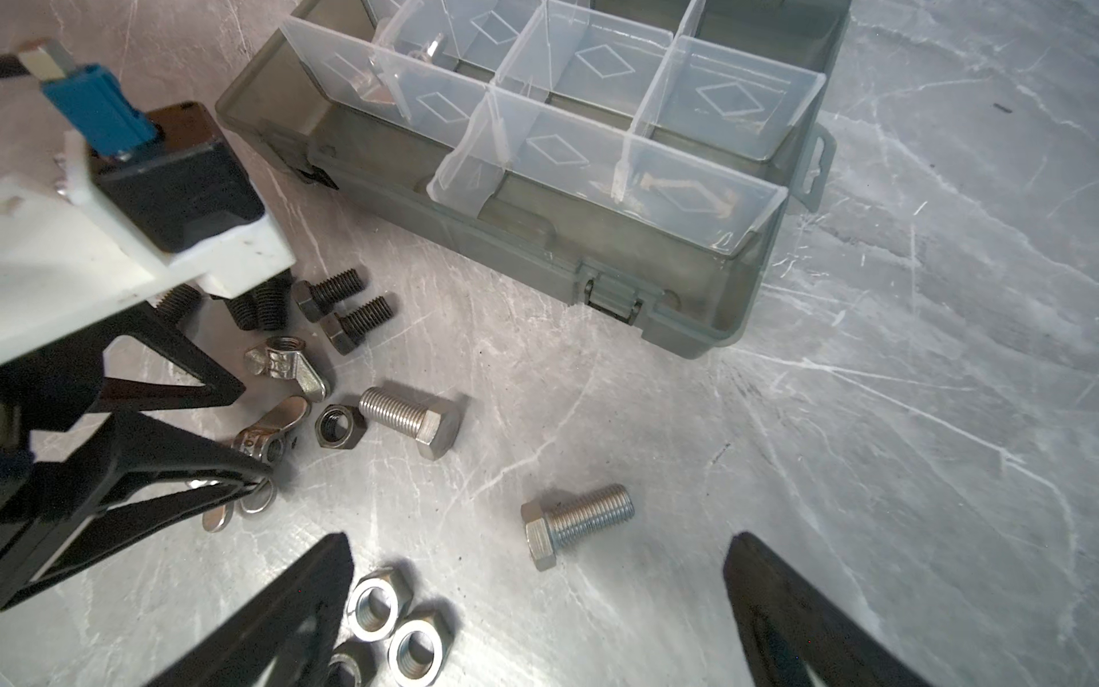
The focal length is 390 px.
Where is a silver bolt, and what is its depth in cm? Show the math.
Position in the image: (601, 509)
Edges: (527, 539), (632, 504)
Span in the image = sqrt((632 - 527)^2 + (539 - 504)^2) = 111 px
Real span: about 4.9 cm
Depth = focal length * real span / span in the image = 390 * 4.9 / 111 = 17.2 cm
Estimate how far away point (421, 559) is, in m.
0.186
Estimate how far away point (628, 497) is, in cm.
17.7
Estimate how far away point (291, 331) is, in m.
0.227
